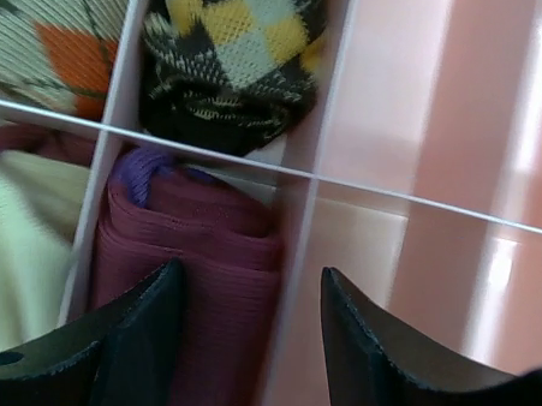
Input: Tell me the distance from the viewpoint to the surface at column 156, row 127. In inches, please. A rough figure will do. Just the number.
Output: 7
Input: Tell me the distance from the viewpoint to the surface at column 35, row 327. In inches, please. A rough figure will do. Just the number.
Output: 5
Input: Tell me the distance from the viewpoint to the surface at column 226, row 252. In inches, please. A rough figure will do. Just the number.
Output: 5
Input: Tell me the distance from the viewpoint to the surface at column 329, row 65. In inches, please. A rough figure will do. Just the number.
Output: 6
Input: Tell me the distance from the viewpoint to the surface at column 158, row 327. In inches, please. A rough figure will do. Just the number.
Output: 5
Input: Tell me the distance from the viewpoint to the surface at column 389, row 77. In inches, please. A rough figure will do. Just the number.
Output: 8
